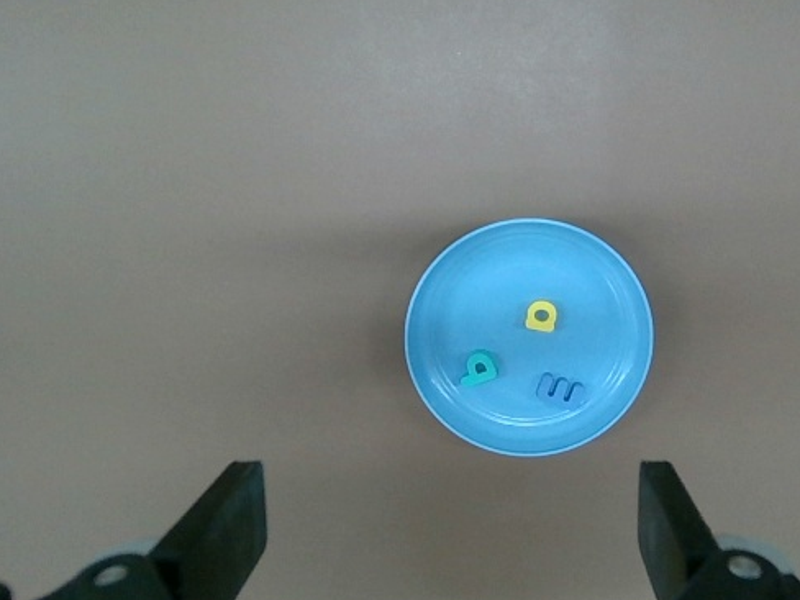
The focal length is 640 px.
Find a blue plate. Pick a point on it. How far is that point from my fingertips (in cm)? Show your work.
Where the fingertips would meet: at (453, 475), depth: about 16.4 cm
Blue plate: at (530, 318), depth: about 51.5 cm
Forward = object depth - fingertip depth = 51.5 - 16.4 = 35.1 cm
Right of the fingertips: about 4.0 cm
Down from the fingertips: about 0.6 cm
Straight-line distance = sqrt(forward^2 + right^2 + down^2) = sqrt(35.1^2 + 4.0^2 + 0.6^2) = 35.3 cm
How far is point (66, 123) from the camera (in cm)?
50.1
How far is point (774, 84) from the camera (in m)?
0.50
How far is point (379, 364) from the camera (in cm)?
53.3
